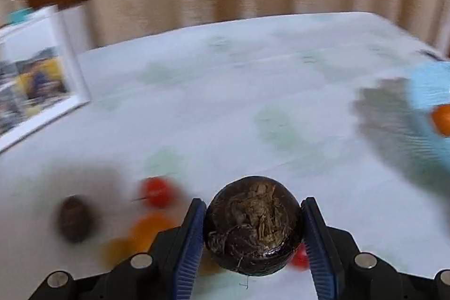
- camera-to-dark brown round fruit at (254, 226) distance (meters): 0.101
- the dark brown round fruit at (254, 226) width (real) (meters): 0.038
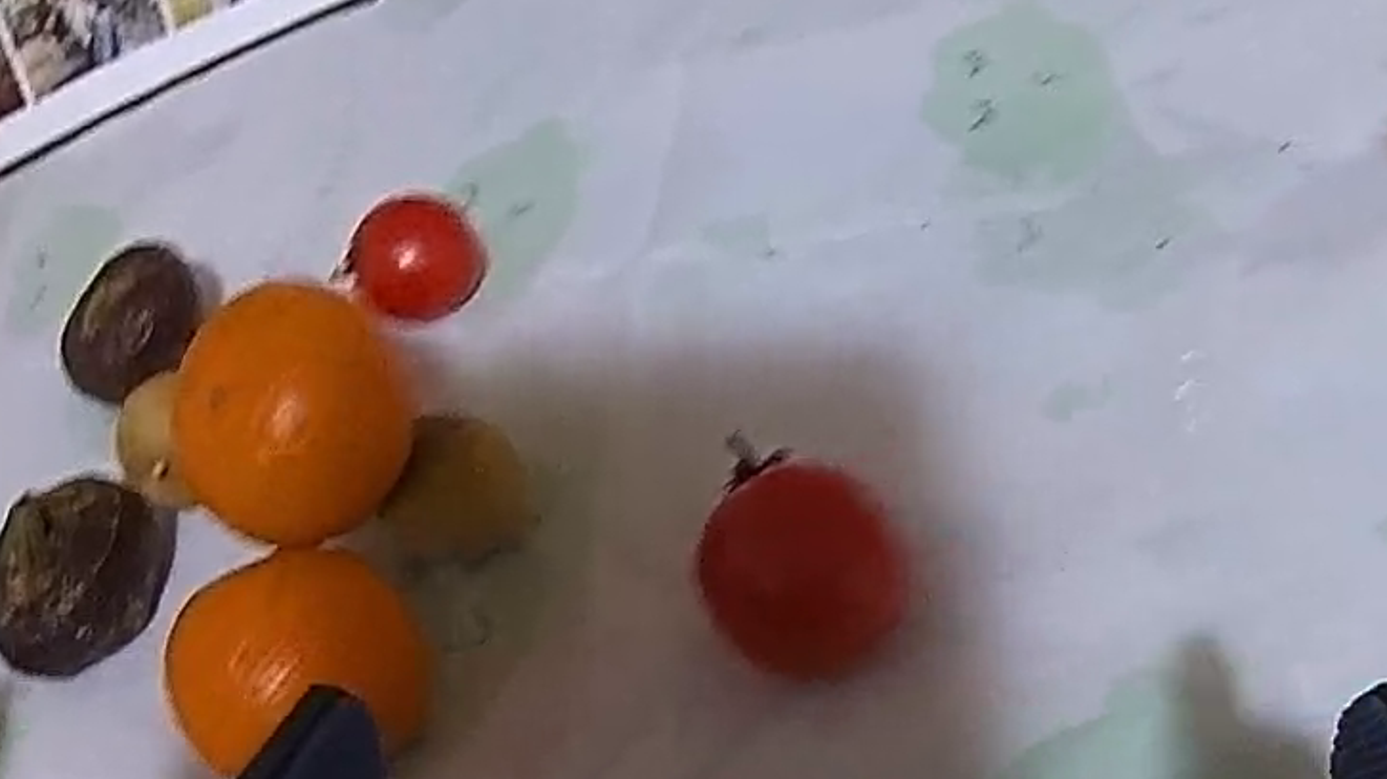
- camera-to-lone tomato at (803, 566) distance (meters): 0.148
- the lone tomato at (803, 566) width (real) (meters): 0.029
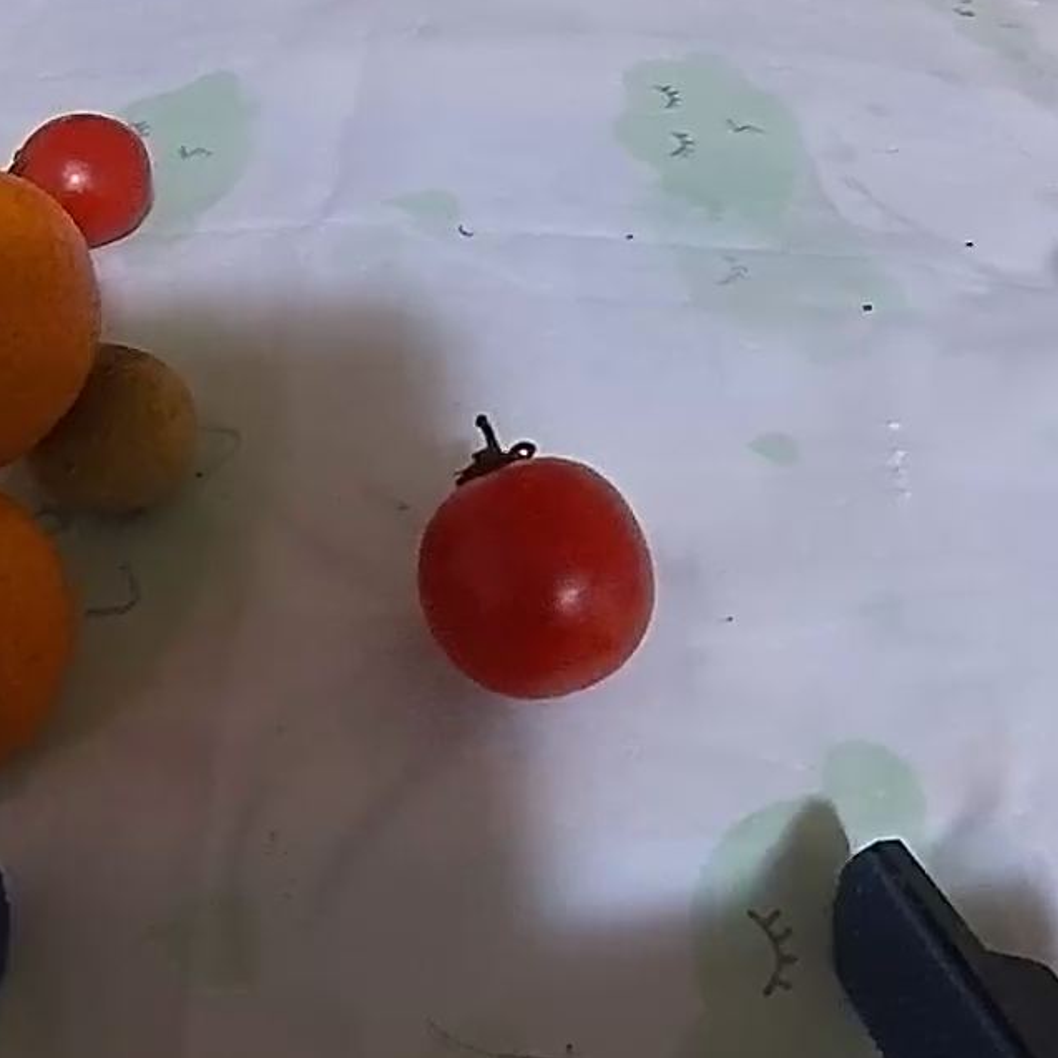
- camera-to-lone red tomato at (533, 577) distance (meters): 0.112
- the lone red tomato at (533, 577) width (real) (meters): 0.028
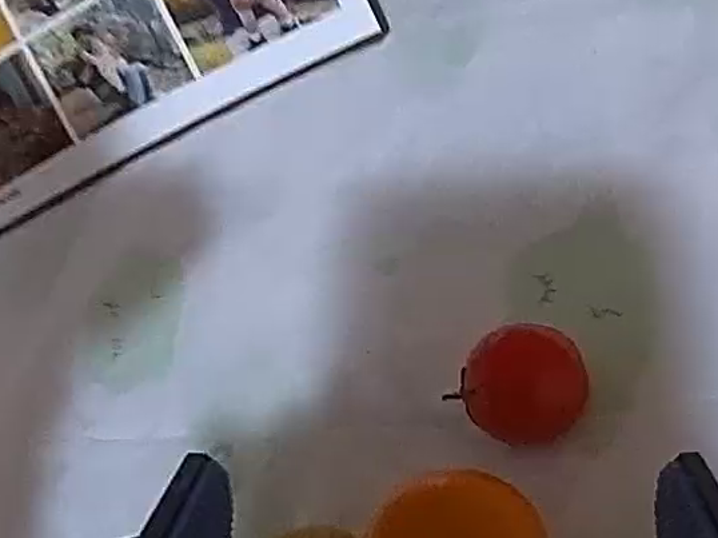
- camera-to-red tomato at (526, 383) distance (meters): 0.171
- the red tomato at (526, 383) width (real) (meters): 0.028
